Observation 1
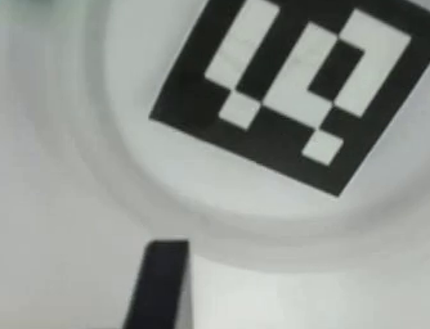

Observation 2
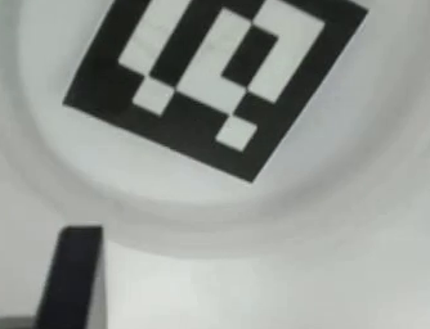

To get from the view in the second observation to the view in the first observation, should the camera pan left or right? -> left
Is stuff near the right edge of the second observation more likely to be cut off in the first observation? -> yes
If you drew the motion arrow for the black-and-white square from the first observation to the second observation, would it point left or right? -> left
